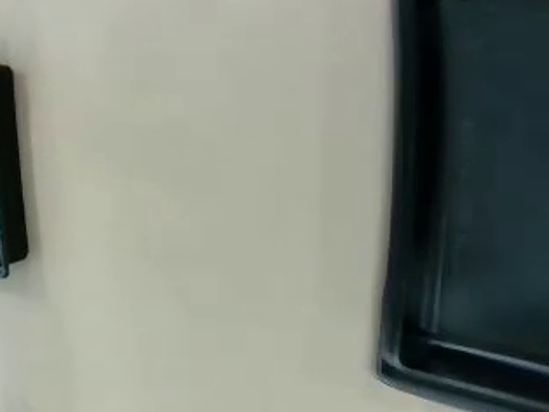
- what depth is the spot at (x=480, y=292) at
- About 26.3 cm from the camera.
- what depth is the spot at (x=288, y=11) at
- About 31.2 cm from the camera.
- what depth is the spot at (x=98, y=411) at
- About 45.7 cm from the camera.
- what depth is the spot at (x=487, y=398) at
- About 23.3 cm from the camera.
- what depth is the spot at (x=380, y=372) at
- About 26.0 cm from the camera.
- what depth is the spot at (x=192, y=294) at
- About 37.7 cm from the camera.
